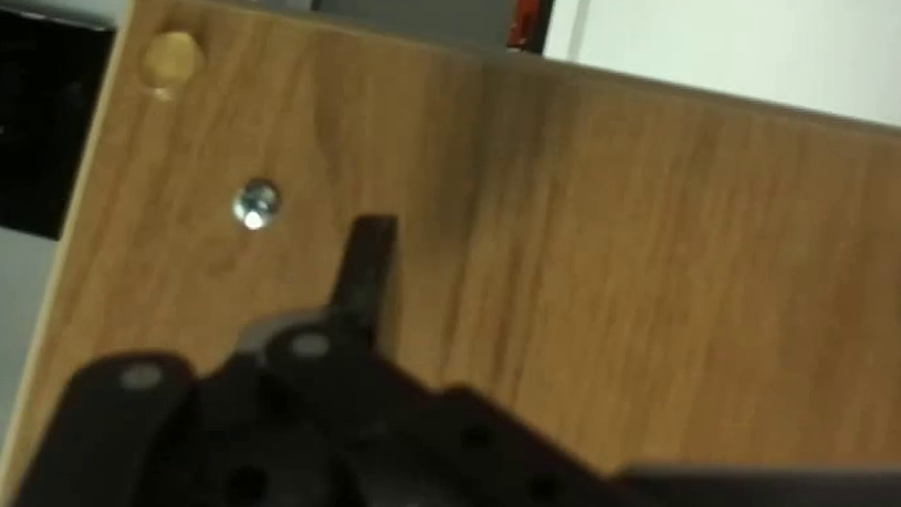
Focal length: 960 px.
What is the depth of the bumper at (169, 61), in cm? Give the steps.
True span ~ 1.3 cm
Endpoints: (149, 90), (190, 33)
Span in pixels = sqrt((190 - 149)**2 + (90 - 33)**2) = 70 px
Depth = focal length * true span / span in pixels = 960 * 1.3 / 70 = 17.8 cm
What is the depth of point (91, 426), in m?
0.100
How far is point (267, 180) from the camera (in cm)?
18.3
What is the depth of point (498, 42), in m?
4.309
